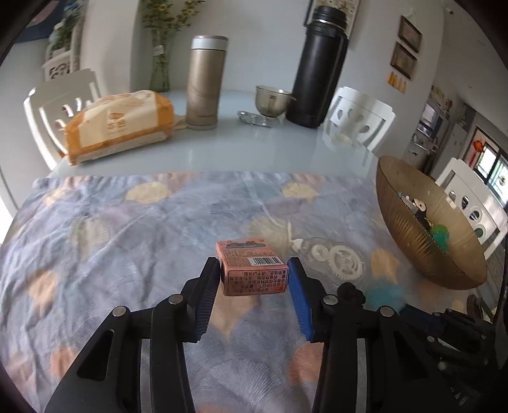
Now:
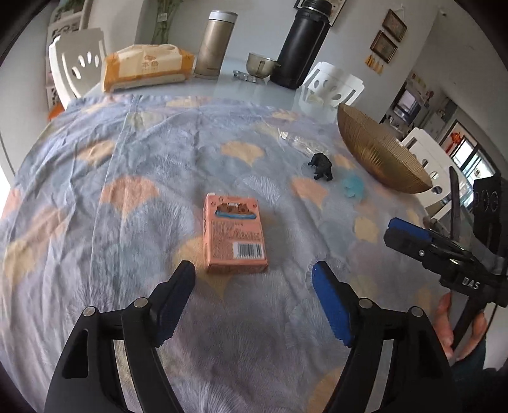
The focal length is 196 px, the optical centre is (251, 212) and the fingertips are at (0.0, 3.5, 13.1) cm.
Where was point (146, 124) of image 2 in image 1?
[90, 246]
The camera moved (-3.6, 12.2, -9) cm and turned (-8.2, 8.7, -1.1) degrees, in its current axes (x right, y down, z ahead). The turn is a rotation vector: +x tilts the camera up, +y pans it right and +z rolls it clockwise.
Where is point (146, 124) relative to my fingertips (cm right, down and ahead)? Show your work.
In image 1: (90, 246)
Lens distortion: too large to triangulate
Depth by eye ≈ 20.4 cm
Right of the camera ≈ -13.4 cm
Down from the camera ≈ -11.1 cm
Offset = (right, down, depth) − fingertips = (-13.4, -11.1, 20.4) − (0.0, 3.5, 13.1) = (-13.4, -14.6, 7.3) cm
Between the fingers? no
